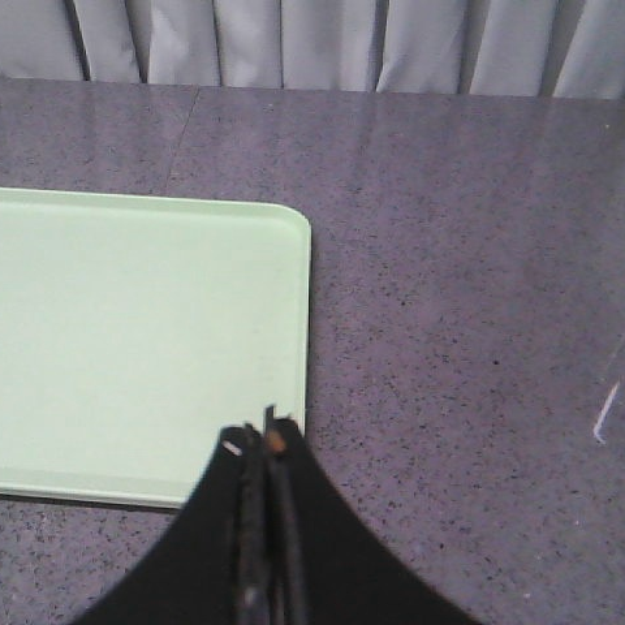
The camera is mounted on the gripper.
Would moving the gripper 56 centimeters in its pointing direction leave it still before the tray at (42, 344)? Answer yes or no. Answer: No
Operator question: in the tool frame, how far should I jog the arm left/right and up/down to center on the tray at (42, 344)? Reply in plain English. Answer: The alignment correction needed for the tray at (42, 344) in the tool frame is 5.1 inches left and 3.6 inches down.
